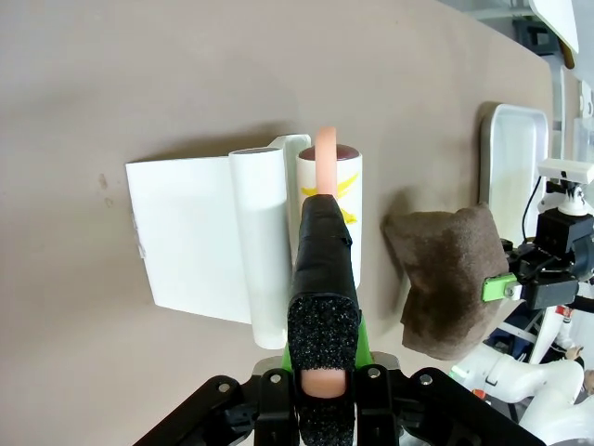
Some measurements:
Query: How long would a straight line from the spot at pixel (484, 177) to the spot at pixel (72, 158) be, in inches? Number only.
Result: 18.4
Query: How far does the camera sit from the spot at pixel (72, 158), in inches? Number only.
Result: 6.9
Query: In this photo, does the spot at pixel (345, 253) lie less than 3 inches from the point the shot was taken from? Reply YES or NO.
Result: NO
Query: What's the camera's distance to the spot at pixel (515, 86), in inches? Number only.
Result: 18.3
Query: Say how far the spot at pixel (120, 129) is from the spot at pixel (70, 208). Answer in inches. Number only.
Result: 2.4
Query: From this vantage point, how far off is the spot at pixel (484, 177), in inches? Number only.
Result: 16.4
